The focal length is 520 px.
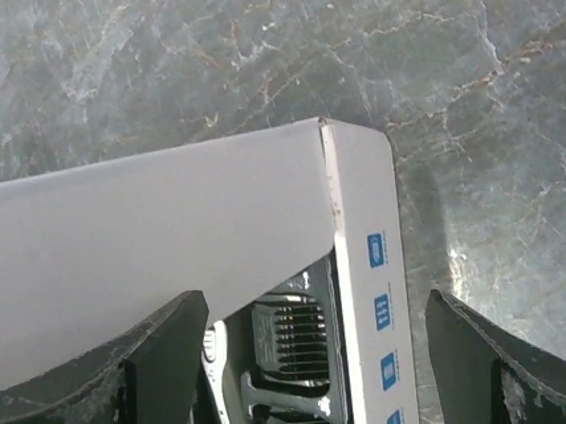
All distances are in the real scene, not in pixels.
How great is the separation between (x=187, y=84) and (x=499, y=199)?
0.733 ft

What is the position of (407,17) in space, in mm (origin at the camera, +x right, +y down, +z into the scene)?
(64, -99, 264)

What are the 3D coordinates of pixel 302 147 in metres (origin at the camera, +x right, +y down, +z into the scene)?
(0.008, -0.026, 0.211)

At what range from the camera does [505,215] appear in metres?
0.239

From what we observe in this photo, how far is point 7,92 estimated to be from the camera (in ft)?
1.680

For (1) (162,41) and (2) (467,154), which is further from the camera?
(1) (162,41)

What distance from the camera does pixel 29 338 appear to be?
11.1 centimetres

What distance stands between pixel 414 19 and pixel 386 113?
0.049m

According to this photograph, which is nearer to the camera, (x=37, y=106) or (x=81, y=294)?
(x=81, y=294)

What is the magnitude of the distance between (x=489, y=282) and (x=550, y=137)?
0.074 meters

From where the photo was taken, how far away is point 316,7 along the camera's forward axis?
0.297m

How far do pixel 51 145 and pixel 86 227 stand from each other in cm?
38.7

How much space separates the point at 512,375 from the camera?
3.24 inches

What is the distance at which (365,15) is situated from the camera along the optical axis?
0.278 metres

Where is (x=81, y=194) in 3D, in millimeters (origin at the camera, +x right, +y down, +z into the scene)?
(-47, -4, 125)

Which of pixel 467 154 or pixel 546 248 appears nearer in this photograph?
pixel 546 248

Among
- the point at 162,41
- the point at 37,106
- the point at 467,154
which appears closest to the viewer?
the point at 467,154

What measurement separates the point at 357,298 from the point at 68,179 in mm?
141

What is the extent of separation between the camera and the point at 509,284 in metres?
0.239

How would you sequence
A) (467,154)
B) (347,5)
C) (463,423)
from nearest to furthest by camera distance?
(463,423)
(467,154)
(347,5)

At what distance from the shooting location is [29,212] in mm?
115

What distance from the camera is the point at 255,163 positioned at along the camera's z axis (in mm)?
180

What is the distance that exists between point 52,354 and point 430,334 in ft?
0.311
